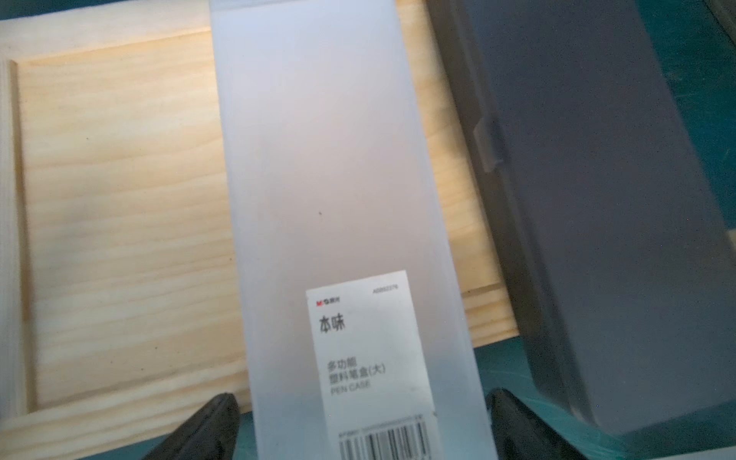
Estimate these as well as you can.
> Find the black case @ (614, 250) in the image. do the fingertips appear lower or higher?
lower
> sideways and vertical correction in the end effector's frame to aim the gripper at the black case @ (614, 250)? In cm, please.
right by 8.8 and up by 4.6
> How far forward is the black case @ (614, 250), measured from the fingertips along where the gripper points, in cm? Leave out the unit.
1.8
